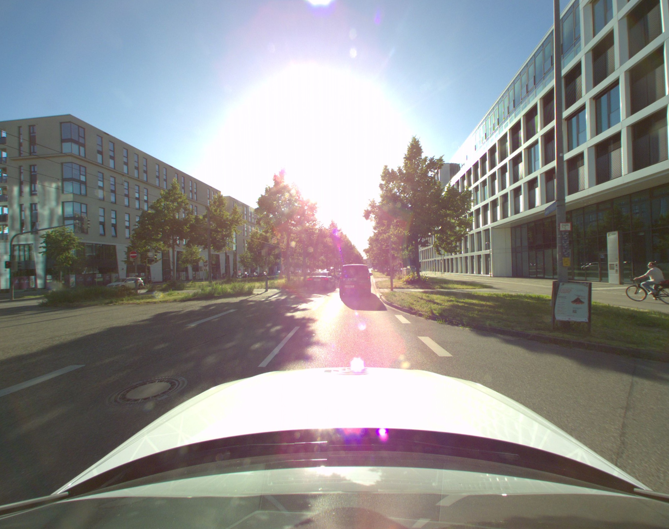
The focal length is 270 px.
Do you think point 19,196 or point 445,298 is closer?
point 445,298

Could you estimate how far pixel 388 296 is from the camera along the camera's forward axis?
13.1 m

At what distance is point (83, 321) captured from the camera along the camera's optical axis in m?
8.49

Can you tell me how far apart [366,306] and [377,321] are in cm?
305

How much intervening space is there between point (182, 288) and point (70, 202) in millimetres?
32389

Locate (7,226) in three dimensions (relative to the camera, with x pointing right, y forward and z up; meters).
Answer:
(-50.17, 42.60, 5.76)

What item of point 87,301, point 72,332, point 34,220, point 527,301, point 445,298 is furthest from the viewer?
point 34,220

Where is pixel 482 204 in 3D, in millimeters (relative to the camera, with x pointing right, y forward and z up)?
(21128, 37361, 8365)

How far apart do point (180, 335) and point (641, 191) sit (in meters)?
28.1

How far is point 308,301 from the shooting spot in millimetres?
12583

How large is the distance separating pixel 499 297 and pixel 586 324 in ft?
20.1

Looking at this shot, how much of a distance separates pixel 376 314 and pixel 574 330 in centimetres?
504

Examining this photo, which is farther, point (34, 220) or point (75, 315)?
point (34, 220)

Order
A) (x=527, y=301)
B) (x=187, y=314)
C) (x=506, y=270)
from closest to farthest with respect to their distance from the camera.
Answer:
1. (x=187, y=314)
2. (x=527, y=301)
3. (x=506, y=270)

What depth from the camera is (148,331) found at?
6.94 metres

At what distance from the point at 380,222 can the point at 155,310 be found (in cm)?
1736

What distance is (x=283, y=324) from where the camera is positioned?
737 centimetres

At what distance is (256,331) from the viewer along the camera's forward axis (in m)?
6.65

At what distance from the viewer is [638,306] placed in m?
10.1

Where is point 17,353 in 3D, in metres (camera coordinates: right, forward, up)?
(-6.00, 5.23, -1.67)

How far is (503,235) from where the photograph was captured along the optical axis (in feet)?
112

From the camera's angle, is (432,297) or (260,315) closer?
(260,315)

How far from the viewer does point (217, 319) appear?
333 inches
